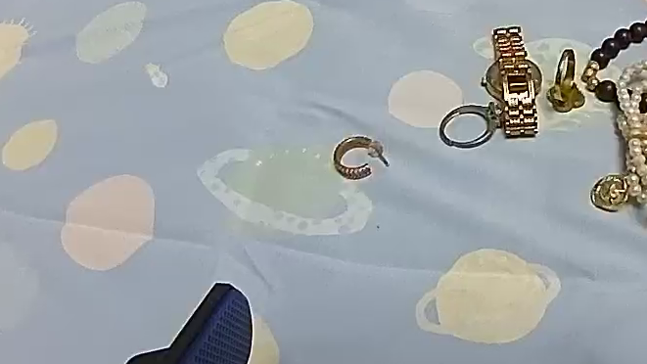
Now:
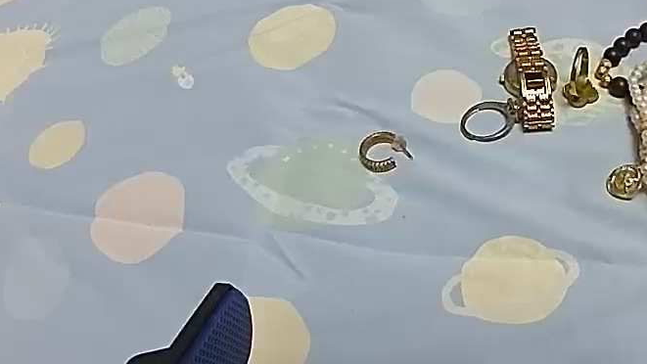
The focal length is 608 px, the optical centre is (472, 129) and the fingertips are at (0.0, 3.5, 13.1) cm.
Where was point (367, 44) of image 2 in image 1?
[345, 43]
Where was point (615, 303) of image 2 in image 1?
[598, 322]
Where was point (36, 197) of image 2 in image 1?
[8, 199]
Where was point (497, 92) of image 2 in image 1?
[479, 95]
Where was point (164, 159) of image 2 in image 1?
[135, 161]
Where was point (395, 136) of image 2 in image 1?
[371, 141]
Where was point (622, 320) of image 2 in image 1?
[604, 339]
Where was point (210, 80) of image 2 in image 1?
[184, 80]
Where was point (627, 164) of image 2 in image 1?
[613, 174]
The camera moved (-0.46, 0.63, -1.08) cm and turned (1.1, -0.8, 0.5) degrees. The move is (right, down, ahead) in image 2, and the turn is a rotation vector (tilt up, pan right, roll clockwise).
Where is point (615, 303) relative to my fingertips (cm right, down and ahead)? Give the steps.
Match in image 1: (598, 322)
Lens distortion: small
Corrected for the turn = (598, 322) rotated by (-1.1, 0.8, -0.5) degrees = (609, 334)
Shift in y = 334 − 303 = 31 px
Pixels from centre = 334 − 129 = 205 px
Depth = (focal length × move down − pixels from centre × move ahead) / shift = (608 × 0.63 − 205 × (-1.08)) / 31 = (383.04 − (-221.4)) / 31 = 604.44 / 31 = 19.5 cm
Right of the camera ≈ 4.8 cm
Down from the camera ≈ 5.9 cm
Offset = (right, down, depth) − fingertips = (4.8, 5.9, 19.5) − (0.0, 3.5, 13.1) = (4.8, 2.4, 6.4) cm
Would the fingertips close on that exact spot? no
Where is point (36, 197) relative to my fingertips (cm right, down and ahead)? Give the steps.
Match in image 1: (8, 199)
Lens distortion: too large to triangulate
Depth by eye ≈ 23.0 cm
Right of the camera ≈ -20.4 cm
Down from the camera ≈ 3.2 cm
Offset = (right, down, depth) − fingertips = (-20.4, 3.2, 23.0) − (0.0, 3.5, 13.1) = (-20.4, -0.3, 9.9) cm
Would the fingertips close on that exact spot? no
